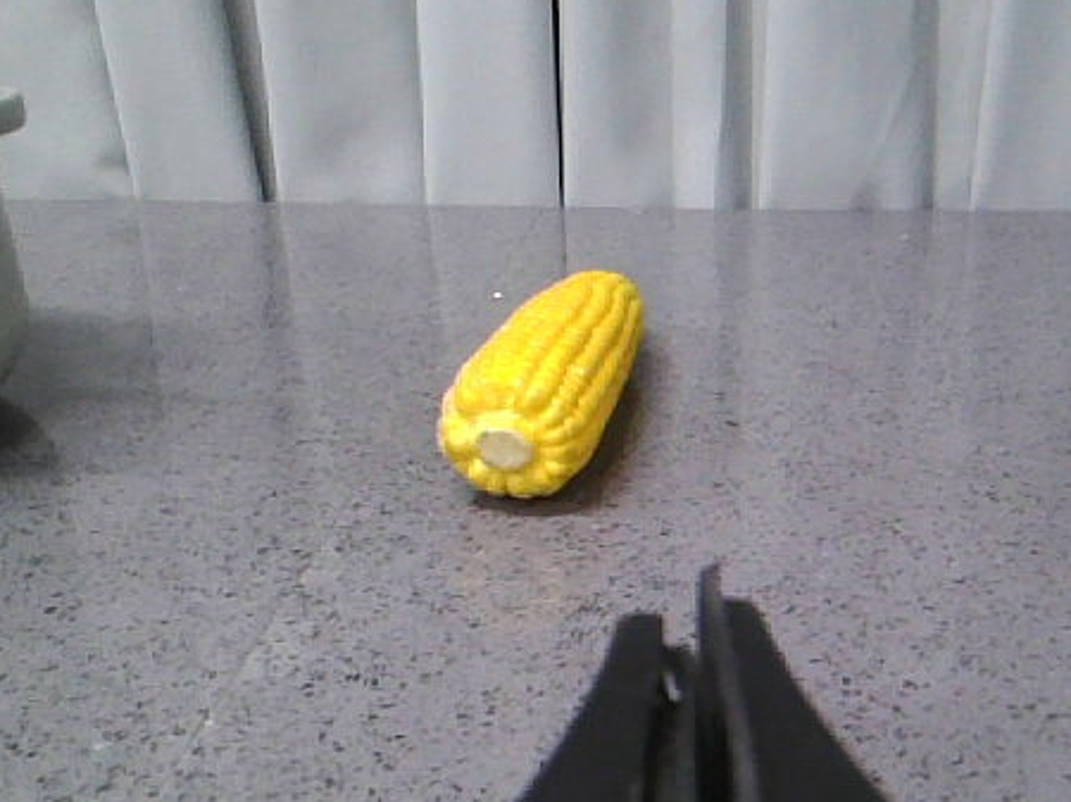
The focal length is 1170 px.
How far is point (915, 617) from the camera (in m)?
0.314
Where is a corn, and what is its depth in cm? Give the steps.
Pixel: (529, 403)
Edge pixels: (482, 347), (610, 411)
Span in pixels = √((610 − 482)² + (411 − 347)²) = 143 px
Real span ≈ 4.7 cm
Distance = focal length × real span ÷ span in pixels = 1170 × 4.7 ÷ 143 = 38.5 cm
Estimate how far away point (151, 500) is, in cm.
37.8
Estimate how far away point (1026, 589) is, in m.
0.329
